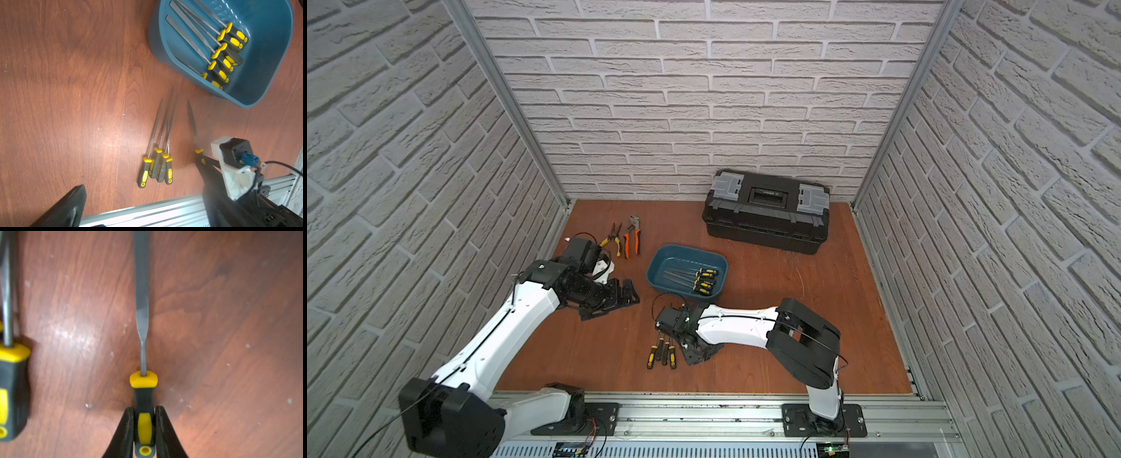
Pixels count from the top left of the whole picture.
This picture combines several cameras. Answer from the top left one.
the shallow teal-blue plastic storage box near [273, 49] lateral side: right
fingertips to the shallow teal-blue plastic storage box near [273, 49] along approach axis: 0.197 meters
